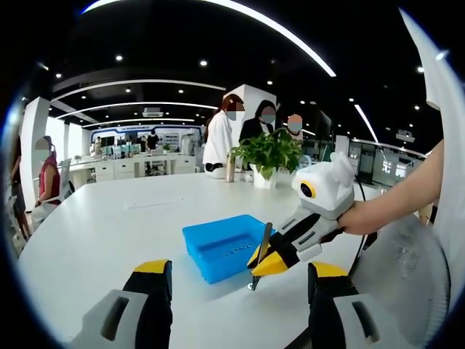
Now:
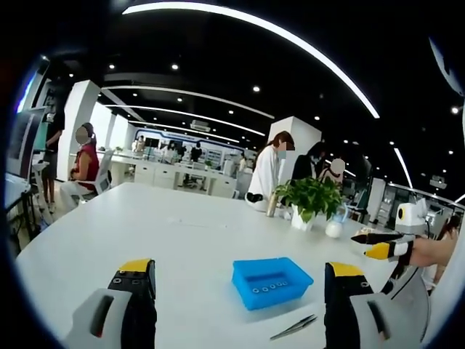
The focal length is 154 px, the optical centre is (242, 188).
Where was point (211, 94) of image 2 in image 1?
[158, 77]
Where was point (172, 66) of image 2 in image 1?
[116, 58]
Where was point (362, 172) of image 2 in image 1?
[323, 130]
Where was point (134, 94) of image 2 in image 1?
[83, 97]
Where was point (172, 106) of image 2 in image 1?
[122, 99]
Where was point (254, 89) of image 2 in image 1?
[201, 63]
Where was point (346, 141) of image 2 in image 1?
[302, 102]
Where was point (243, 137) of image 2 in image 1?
[198, 115]
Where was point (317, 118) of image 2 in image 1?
[270, 82]
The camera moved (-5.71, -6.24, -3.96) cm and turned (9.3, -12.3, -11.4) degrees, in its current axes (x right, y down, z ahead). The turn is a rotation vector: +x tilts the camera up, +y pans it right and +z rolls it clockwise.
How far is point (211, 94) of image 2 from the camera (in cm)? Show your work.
Same point in image 1: (158, 77)
Lens distortion: too large to triangulate
Depth ≈ 295.5 cm
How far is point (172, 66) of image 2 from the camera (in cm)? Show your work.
Same point in image 1: (116, 58)
Lens distortion: too large to triangulate
Depth ≈ 191.5 cm
